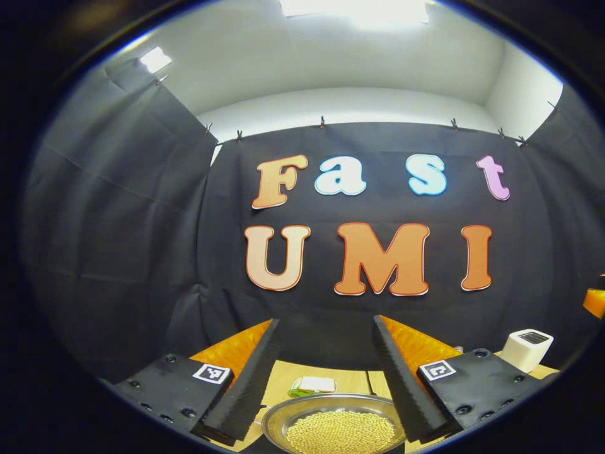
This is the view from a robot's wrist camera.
In this image, the depth of the spot at pixel (x=290, y=243) is roughly seven hundred fifty-seven millimetres.
The depth of the spot at pixel (x=290, y=304) is seven hundred two millimetres.
From the lens, the spot at pixel (x=263, y=111) is about two thousand one hundred thirty-two millimetres away.
Of the two, the spot at pixel (x=478, y=247) and the spot at pixel (x=435, y=176), the one nearest the camera is the spot at pixel (x=478, y=247).
The direct distance between the spot at pixel (x=435, y=176) and the spot at pixel (x=280, y=277) works out to seven hundred sixty-eight millimetres.
The depth at the spot at pixel (x=373, y=137) is eight hundred twenty-six millimetres.
